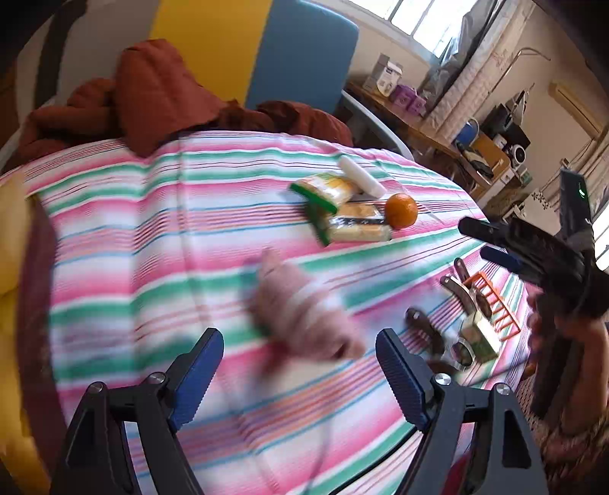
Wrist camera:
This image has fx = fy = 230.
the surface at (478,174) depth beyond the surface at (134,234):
104.2 centimeters
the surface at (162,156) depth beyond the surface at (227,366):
8.6 centimeters
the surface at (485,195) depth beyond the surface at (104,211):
140.5 centimeters
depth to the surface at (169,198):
19.9 centimeters
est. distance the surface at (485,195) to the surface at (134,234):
241.3 centimeters
